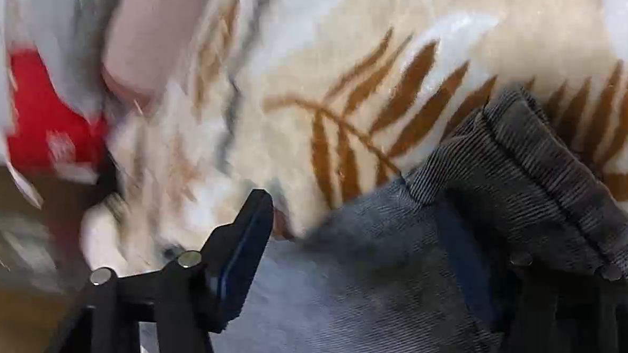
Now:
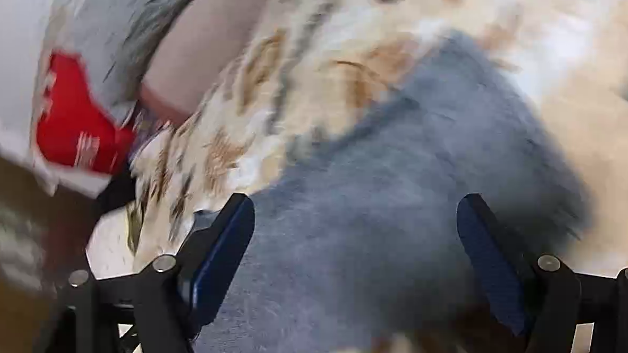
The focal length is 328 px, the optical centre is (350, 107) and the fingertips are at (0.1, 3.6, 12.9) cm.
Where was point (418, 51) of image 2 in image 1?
[431, 73]
